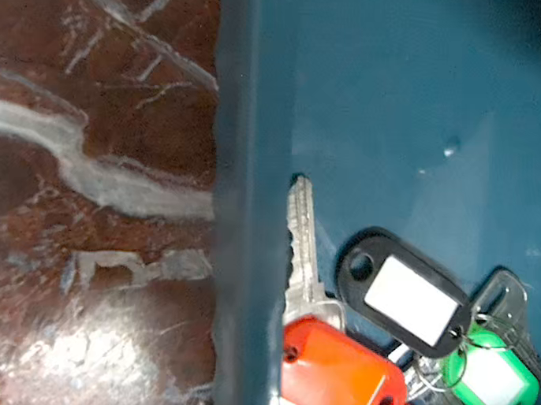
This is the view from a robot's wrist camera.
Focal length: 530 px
Input: How far should the jaws open to grab the black-tagged key @ <394, 286>?
Output: 0.022 m
Input: Of the red-tagged key @ <341, 381> and the green-tagged key @ <489, 378>, which has the smaller depth?
Output: The red-tagged key
Input: What's the distance to the black-tagged key @ <394, 286> from the camera position?
Output: 0.147 m
